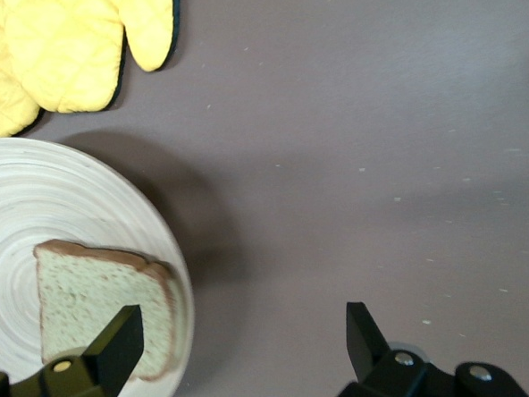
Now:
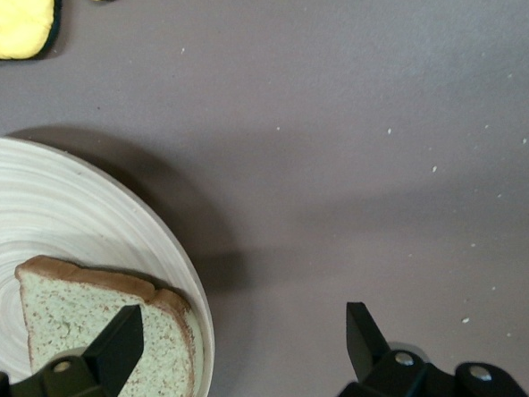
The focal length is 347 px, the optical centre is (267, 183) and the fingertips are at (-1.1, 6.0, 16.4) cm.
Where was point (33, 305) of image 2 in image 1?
[46, 279]
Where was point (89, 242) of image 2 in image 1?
[93, 226]
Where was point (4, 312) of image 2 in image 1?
[20, 290]
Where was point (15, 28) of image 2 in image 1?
[91, 91]
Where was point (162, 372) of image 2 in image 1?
[148, 332]
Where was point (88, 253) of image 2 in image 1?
[91, 236]
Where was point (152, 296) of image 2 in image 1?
[142, 266]
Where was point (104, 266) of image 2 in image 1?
[104, 246]
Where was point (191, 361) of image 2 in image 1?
[173, 321]
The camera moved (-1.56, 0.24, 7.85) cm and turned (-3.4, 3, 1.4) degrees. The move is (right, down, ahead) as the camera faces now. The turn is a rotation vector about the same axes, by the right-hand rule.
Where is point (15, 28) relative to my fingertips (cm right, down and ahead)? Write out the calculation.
Same point in image 1: (91, 91)
Lens distortion: small
Corrected for the turn = (91, 91) rotated by (3.4, -3, -1.4) degrees = (62, 70)
Parallax in x = 62 − 15 = 47 px
Pixels from centre = 62 − 267 = -205 px
Depth = (focal length × move right − pixels from centre × move ahead) ÷ parallax = (347 × (-1.56) − (-205) × 7.85) ÷ 47 = (-541.32 − (-1609.25)) ÷ 47 = 1067.93 ÷ 47 = 22.7 cm
Right of the camera ≈ -16.7 cm
Down from the camera ≈ -10.4 cm
Offset = (right, down, depth) − fingertips = (-16.7, -10.4, 22.7) − (-1.1, 6.0, 16.4) = (-15.6, -16.4, 6.3) cm
Between the fingers? no
